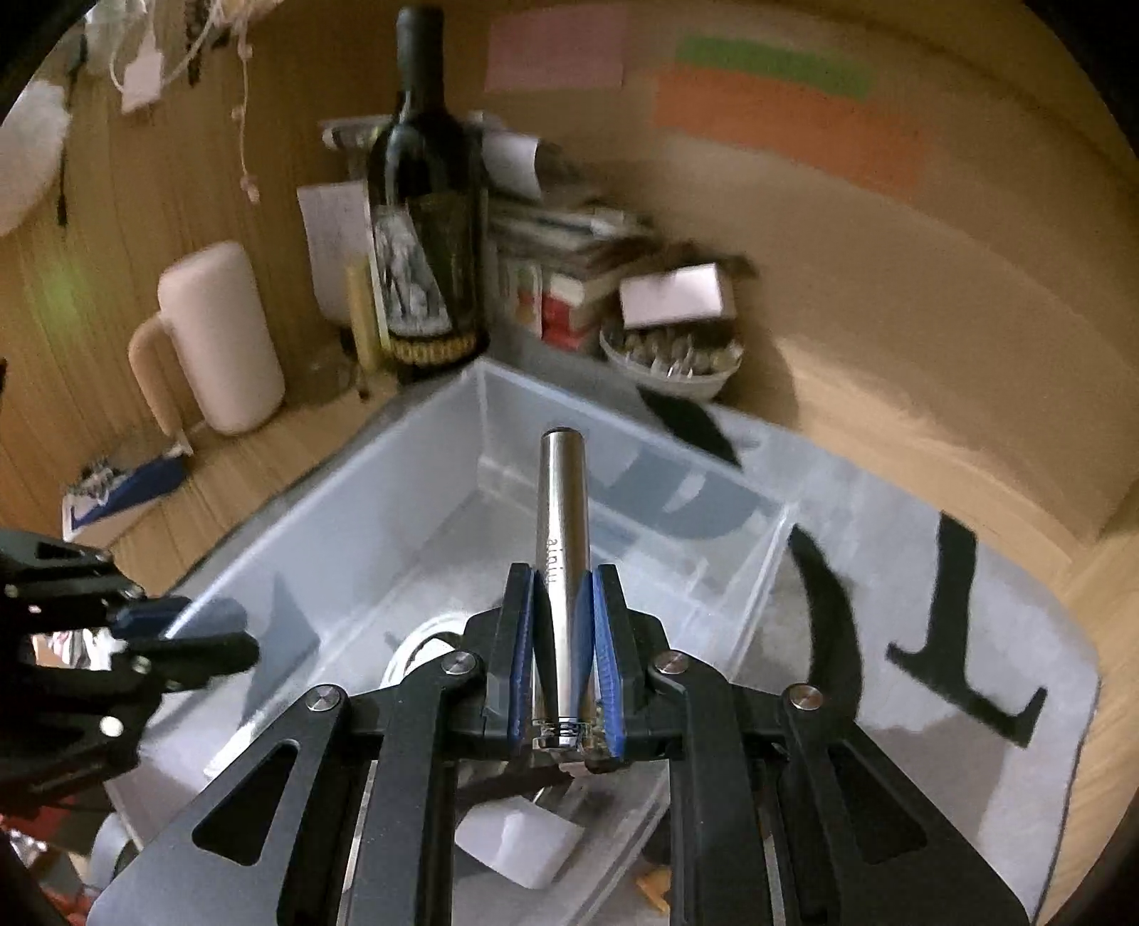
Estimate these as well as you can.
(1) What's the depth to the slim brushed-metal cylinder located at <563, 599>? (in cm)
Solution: About 10.9 centimeters.
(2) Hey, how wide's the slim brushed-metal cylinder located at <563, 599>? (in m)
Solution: About 0.014 meters.
